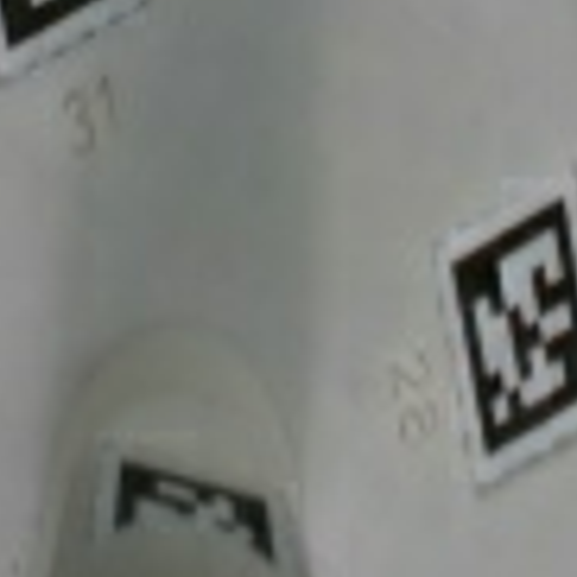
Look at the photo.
Now find how far the spot at pixel (218, 282) is from the spot at pixel (383, 256).
a) 2.8 cm b) 5.6 cm
a)
Quick one: depth of the spot at pixel (466, 351)?
a) 2.0 cm b) 4.2 cm c) 8.5 cm d) 17.3 cm
d)
Say how far the spot at pixel (466, 351) is from the spot at pixel (47, 72).
a) 7.5 cm b) 4.7 cm
a)
Work out how far the spot at pixel (218, 149) is from the spot at pixel (15, 174).
a) 7.2 cm b) 3.3 cm
b)
The spot at pixel (15, 174): more than 10 cm from the lens or not?
a) Yes b) No
a)
How far is the spot at pixel (218, 282) from me, looking through this camera?
a) 56.7 cm b) 9.1 cm c) 30.8 cm d) 16.7 cm
d)
